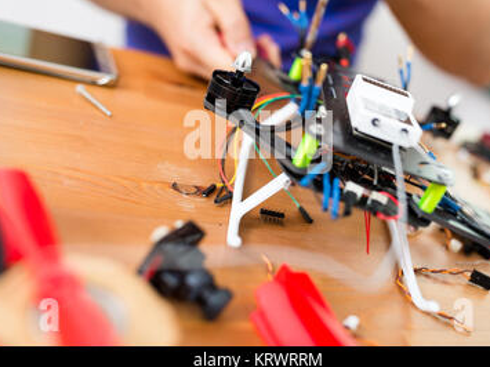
**Question:** gripper aperture needed for the red plastic part at pixel (296, 313) (cm)?
**Answer:** 3.2

**Question:** checking depth order, the red plastic part at pixel (296, 313) or the green wire at pixel (260, 152) nearer the camera?
**Answer:** red plastic part

**Question:** how far apart the colored wire at pixel (441, 312) and the green wire at pixel (260, 152)
[cm]
**Answer:** 12.8

